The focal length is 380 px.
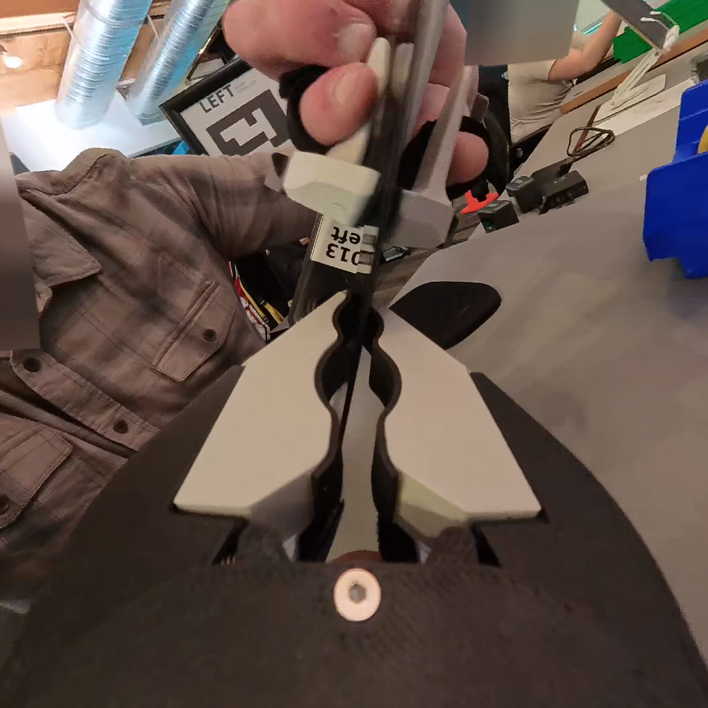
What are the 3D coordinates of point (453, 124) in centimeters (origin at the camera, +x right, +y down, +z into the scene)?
(3.2, -7.4, 11.8)

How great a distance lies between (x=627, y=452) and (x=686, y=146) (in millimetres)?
370

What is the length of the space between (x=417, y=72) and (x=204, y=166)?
1.237 feet

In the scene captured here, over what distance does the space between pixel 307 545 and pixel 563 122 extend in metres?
1.639

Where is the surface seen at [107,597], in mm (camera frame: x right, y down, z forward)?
(-34, 33, 55)

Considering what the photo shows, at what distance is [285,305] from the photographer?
1.203 m

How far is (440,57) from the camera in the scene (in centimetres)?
14.9

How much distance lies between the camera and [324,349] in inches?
3.99

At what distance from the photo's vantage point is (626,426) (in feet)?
0.773

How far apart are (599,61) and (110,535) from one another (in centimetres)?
230.5

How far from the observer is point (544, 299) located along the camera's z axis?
1.289 feet

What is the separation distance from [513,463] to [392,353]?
0.040 meters

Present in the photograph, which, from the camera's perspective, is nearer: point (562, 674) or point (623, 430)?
point (562, 674)

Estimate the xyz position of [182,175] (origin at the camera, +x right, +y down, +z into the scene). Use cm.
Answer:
(-18.5, -19.4, 40.1)

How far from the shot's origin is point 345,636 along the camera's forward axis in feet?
0.158

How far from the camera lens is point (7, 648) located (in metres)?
0.365

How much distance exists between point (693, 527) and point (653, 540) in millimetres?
18

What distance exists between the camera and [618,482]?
0.213 m

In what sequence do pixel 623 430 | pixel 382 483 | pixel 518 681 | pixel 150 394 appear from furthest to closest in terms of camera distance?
1. pixel 150 394
2. pixel 623 430
3. pixel 382 483
4. pixel 518 681

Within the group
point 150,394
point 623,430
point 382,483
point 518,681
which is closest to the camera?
point 518,681

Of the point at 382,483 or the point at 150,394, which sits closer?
the point at 382,483

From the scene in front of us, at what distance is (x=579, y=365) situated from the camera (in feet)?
0.966
